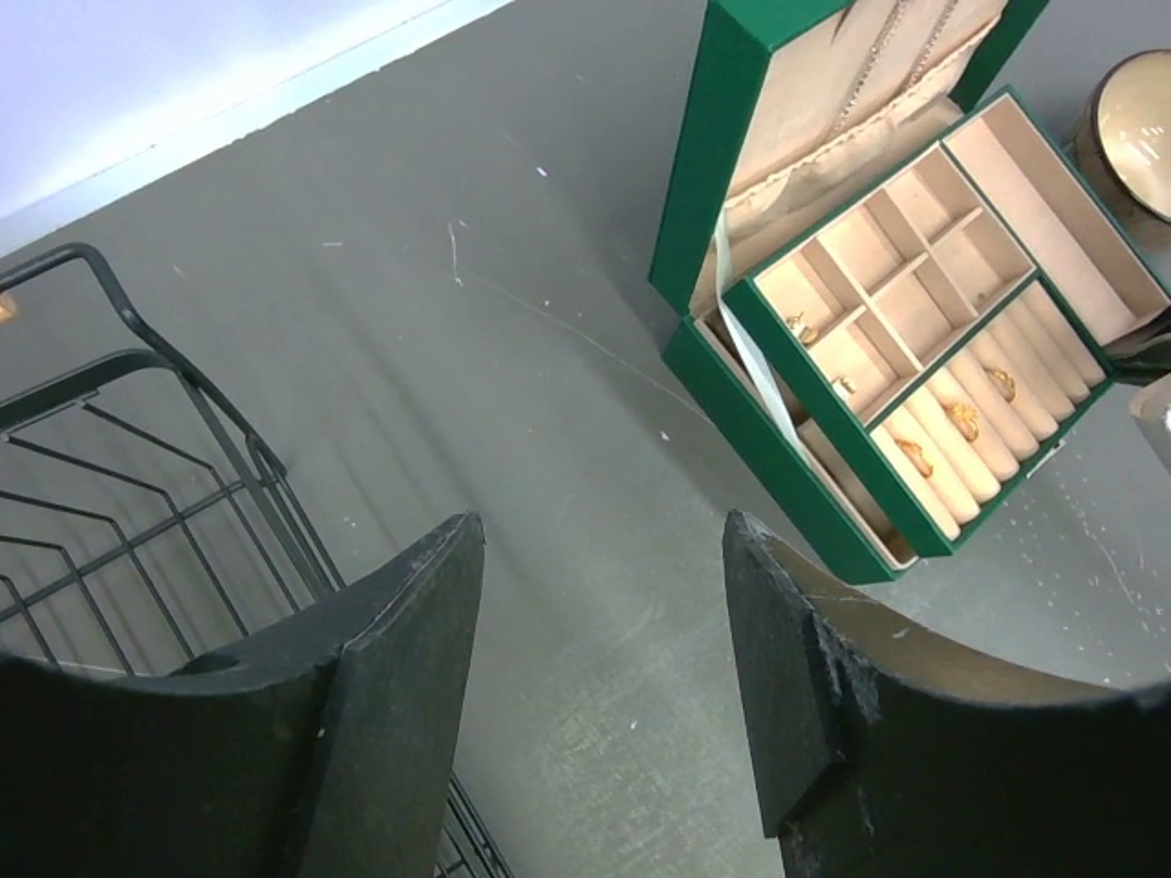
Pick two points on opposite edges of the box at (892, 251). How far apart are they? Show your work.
Real span ≈ 23.7 cm
Opposite edges: (668, 347), (1076, 174)
Apparent span = √((1076 - 668)² + (347 - 174)²) = 443 px
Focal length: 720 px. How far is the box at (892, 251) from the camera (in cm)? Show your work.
Depth = focal length × real span / apparent span = 720 × 23.7 / 443 = 38.5 cm
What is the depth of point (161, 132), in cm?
43.0
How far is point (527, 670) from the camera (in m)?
0.38
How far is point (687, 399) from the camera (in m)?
0.43
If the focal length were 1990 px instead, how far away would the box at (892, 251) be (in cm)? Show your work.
Depth = focal length × real span / apparent span = 1990 × 23.7 / 443 = 106.5 cm
